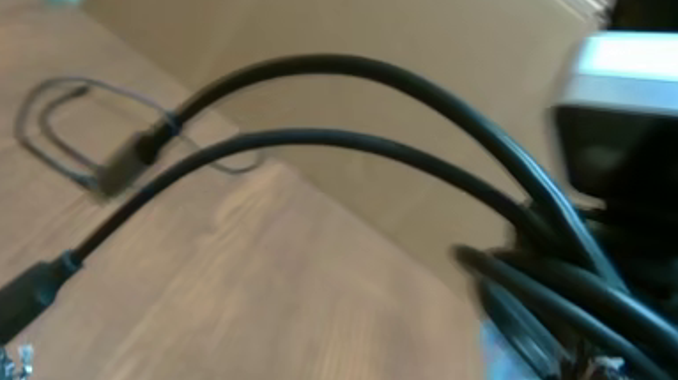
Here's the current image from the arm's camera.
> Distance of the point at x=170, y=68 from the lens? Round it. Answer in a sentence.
The range from the camera to the point at x=170, y=68 is 85 cm.
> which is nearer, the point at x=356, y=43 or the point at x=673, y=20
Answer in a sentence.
Of the point at x=356, y=43 and the point at x=673, y=20, the shallower in depth is the point at x=673, y=20.
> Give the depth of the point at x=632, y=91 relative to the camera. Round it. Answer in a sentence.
The camera depth at the point at x=632, y=91 is 13 cm.
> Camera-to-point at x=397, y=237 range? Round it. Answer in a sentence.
In this image, the depth of the point at x=397, y=237 is roughly 92 cm.
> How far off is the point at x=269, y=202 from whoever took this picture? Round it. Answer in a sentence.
The camera sees the point at x=269, y=202 at a depth of 78 cm.
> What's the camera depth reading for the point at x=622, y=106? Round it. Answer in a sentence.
The camera depth at the point at x=622, y=106 is 13 cm.
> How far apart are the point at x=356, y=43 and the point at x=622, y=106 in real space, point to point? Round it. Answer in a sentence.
Between the point at x=356, y=43 and the point at x=622, y=106, the distance is 70 cm.
